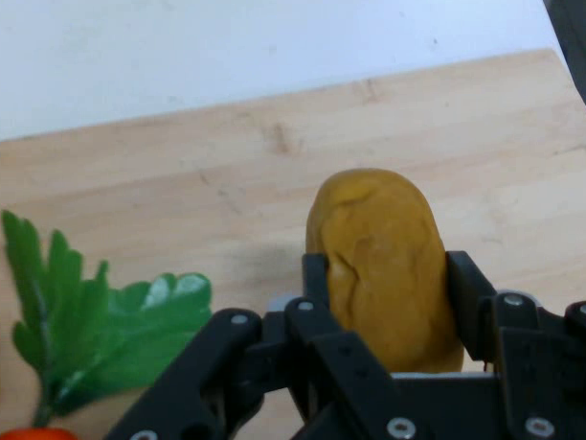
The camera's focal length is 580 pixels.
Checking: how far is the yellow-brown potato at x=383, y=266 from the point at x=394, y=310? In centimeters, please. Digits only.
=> 1.3
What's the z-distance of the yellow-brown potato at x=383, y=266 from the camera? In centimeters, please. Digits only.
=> 17.8
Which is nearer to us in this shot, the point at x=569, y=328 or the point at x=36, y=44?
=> point at x=569, y=328
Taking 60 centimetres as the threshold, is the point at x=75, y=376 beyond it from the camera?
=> No.
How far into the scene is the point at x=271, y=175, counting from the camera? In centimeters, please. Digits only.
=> 32.3
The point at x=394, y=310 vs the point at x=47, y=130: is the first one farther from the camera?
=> No.
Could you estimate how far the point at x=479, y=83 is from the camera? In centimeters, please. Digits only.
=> 35.9
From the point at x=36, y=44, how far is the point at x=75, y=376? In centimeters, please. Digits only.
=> 22.9
